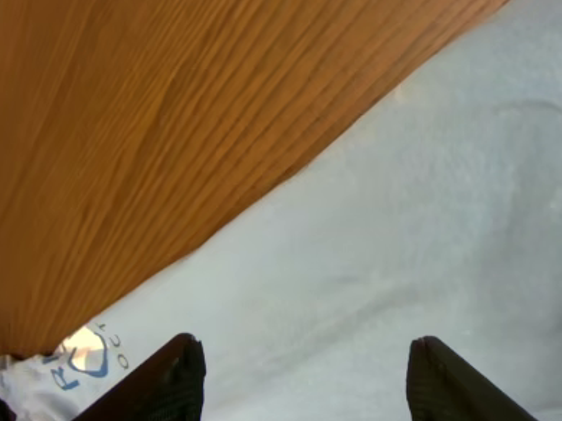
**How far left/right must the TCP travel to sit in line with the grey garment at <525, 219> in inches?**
Right by 3.5 inches

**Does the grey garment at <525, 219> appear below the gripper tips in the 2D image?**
No

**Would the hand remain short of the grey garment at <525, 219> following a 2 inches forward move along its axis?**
Yes

